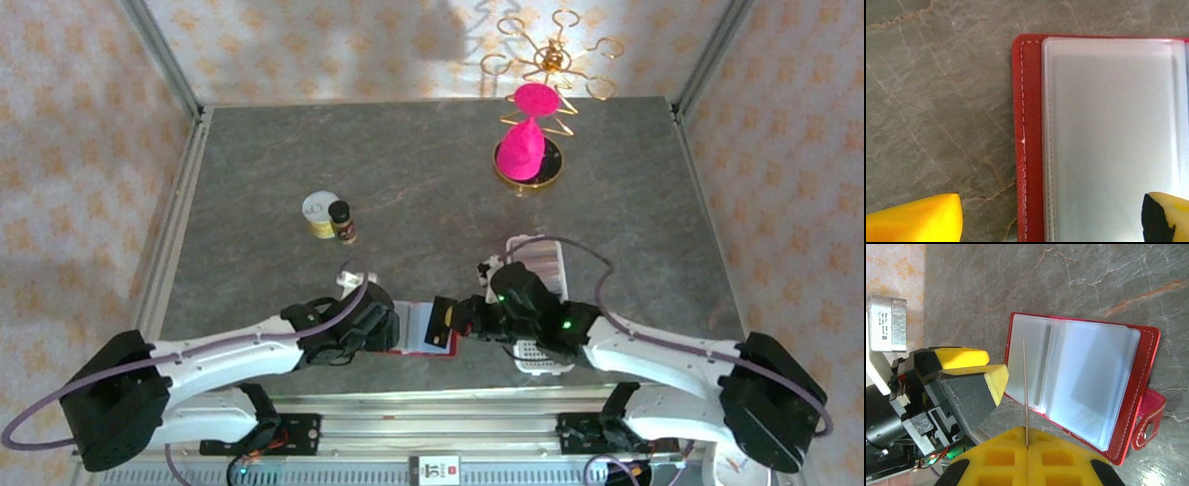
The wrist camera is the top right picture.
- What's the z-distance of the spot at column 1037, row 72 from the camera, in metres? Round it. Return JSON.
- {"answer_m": 0.11}
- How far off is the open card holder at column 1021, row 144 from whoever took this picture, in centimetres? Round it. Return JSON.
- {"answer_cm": 11}
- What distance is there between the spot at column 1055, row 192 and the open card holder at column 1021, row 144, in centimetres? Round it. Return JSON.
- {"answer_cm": 2}
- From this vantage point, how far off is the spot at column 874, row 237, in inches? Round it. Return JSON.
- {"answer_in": 3}
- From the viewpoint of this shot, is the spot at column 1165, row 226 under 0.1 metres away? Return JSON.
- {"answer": true}
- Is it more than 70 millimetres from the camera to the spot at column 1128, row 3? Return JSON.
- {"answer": true}
